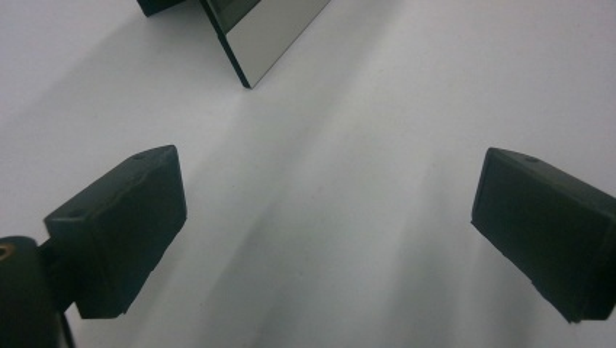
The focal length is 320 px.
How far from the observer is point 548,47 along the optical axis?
0.15m

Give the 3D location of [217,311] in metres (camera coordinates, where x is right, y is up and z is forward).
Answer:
(-0.029, -0.046, 0.103)

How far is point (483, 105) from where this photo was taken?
0.458ft

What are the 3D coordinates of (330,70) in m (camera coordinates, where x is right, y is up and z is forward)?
(0.012, 0.051, 0.155)

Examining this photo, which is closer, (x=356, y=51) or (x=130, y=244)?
(x=130, y=244)

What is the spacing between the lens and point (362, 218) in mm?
117

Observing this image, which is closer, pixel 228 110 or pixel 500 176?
pixel 500 176

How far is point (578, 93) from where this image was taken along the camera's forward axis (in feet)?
0.46

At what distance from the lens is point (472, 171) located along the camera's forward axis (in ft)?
0.41

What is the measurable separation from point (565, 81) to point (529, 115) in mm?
29

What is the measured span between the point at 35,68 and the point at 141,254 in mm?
171

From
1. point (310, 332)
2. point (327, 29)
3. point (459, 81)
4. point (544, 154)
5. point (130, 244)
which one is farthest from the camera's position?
point (327, 29)

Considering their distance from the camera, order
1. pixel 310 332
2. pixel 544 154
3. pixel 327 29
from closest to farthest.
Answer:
1. pixel 310 332
2. pixel 544 154
3. pixel 327 29

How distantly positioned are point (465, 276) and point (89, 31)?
229 millimetres

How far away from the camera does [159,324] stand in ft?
0.34

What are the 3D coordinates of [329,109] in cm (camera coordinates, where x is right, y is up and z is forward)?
(1.0, 2.9, 14.3)

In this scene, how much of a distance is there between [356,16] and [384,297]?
147mm

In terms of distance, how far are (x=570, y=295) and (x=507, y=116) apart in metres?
0.10

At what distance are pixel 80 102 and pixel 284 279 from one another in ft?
0.44

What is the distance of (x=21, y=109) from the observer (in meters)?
0.15

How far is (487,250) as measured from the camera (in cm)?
10.9

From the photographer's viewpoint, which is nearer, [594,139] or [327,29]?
[594,139]

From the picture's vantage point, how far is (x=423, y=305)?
0.10 metres
